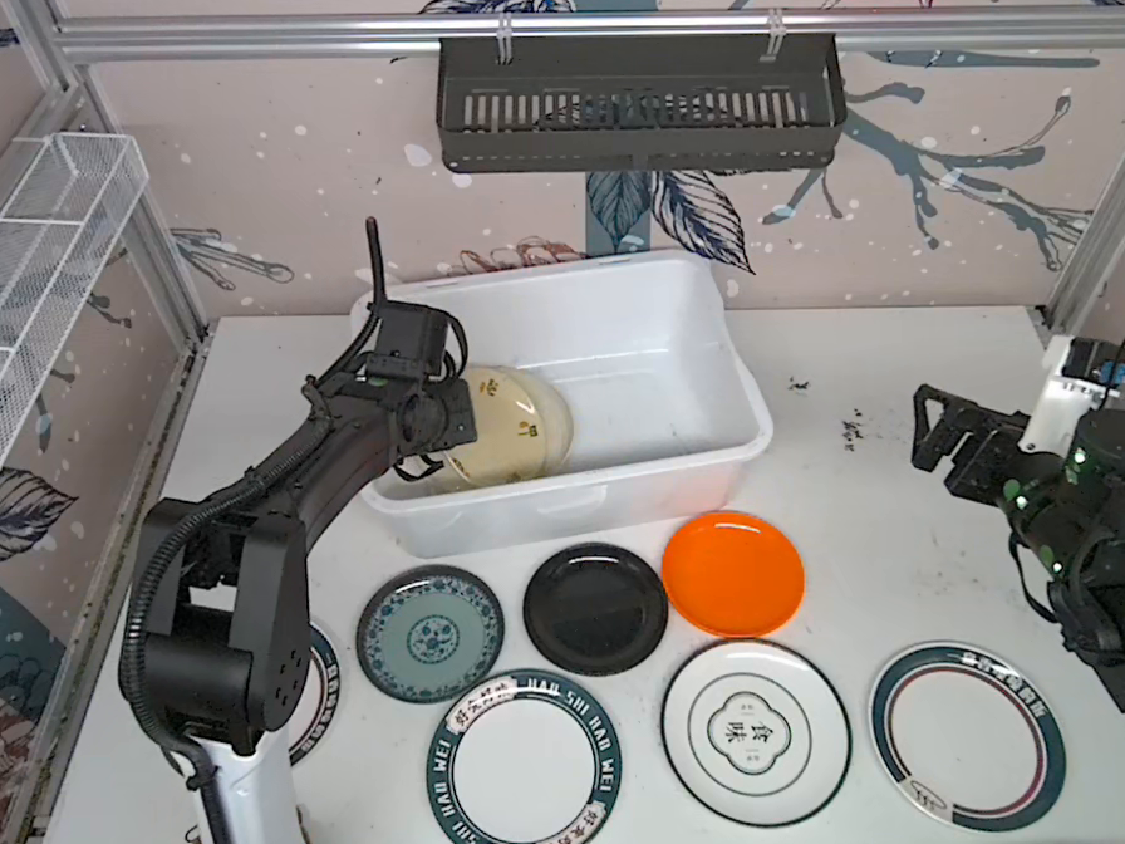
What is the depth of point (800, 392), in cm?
117.1
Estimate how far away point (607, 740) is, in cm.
86.1
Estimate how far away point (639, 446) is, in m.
1.109
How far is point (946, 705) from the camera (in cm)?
89.1
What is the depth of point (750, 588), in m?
0.968
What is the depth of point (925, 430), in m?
0.737
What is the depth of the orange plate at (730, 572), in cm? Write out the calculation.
Endpoints: (679, 521), (782, 624)
Physical span ≈ 15.5 cm
Span in the image = √((782 − 679)² + (624 − 521)²) = 146 px
Focal length ≈ 910 px
Distance = focal length × physical span / span in the image = 910 × 15.5 / 146 = 96.6 cm
